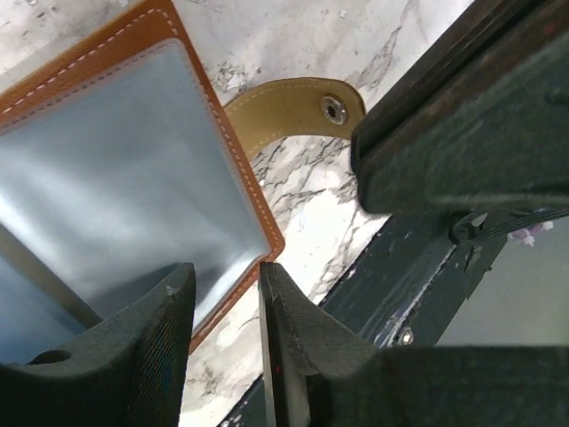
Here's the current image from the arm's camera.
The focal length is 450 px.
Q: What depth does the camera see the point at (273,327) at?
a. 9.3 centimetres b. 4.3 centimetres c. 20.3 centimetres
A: a.
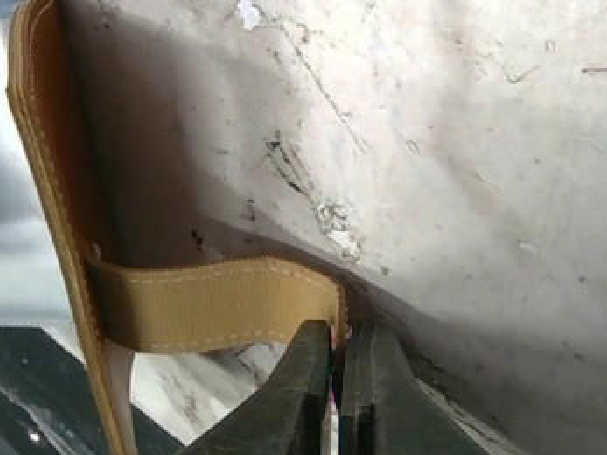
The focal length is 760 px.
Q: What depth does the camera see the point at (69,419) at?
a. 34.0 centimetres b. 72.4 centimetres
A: a.
